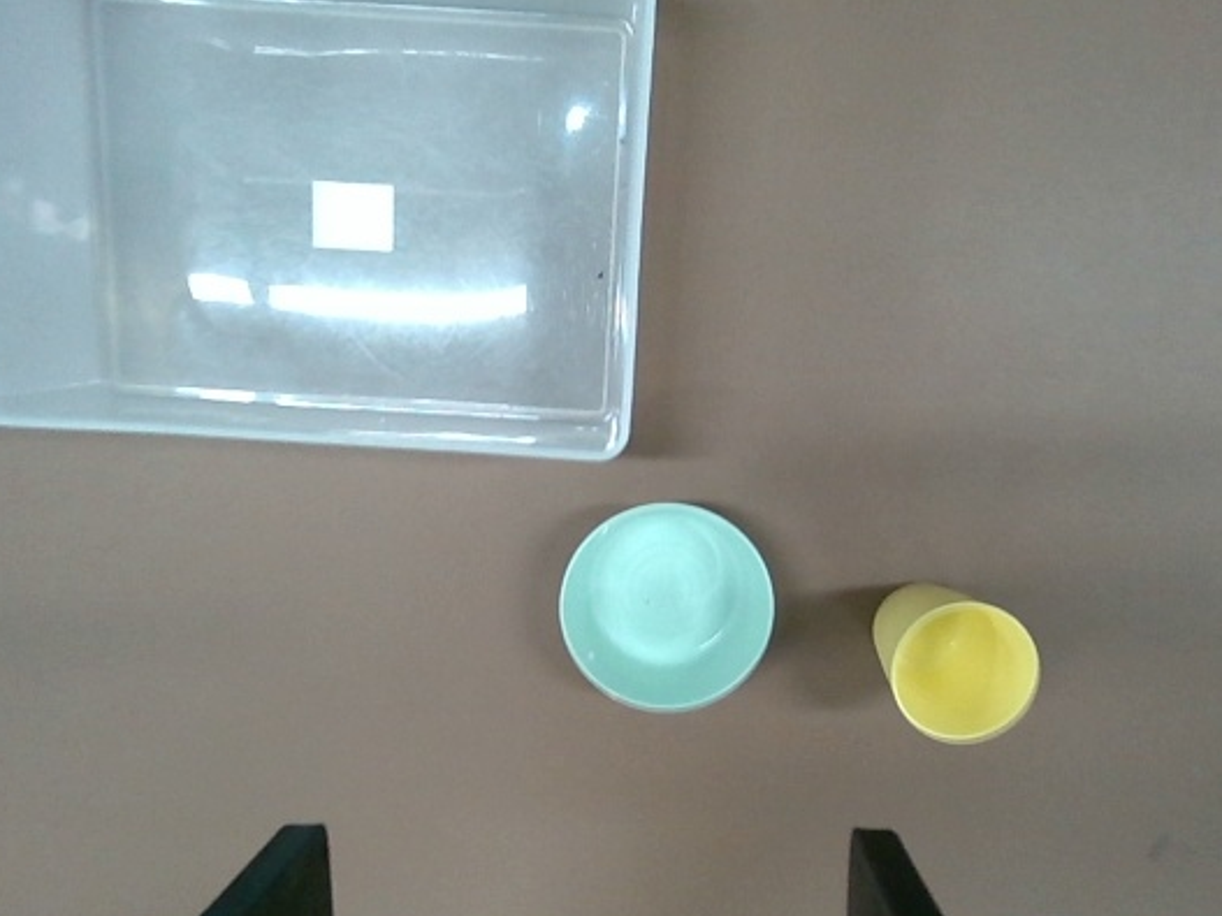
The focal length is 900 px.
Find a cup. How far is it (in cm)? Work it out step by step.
Position in the image: (958, 659)
Endpoints: (874, 636), (1033, 699)
Size in the image = sqrt((1033 - 874)^2 + (699 - 636)^2) = 171 px
Physical size: about 8.8 cm
Depth = focal length * physical size / size in the image = 900 * 8.8 / 171 = 46.3 cm
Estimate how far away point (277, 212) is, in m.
0.501
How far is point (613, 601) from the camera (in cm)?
54.2
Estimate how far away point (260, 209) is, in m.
0.501
